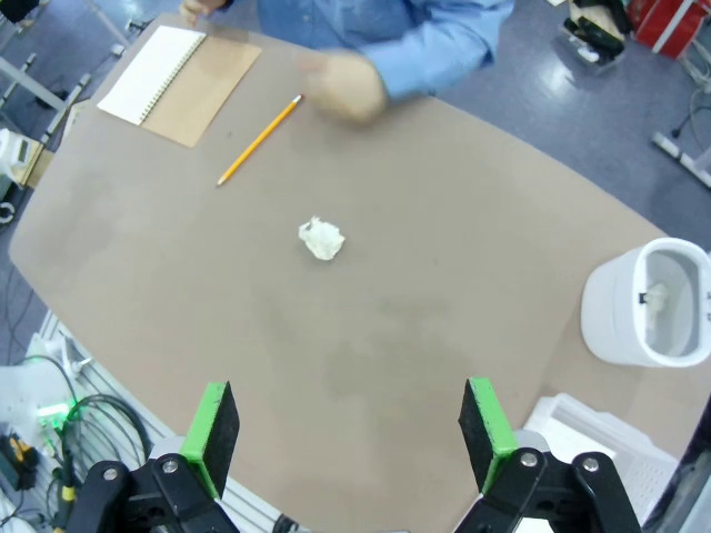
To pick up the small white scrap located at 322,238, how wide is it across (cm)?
Something like 4.5 cm.
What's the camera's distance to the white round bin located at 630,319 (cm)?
It's about 33.5 cm away.
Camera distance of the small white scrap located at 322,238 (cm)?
Looks like 50.1 cm.
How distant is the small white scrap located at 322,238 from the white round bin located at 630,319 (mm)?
Around 367 mm.
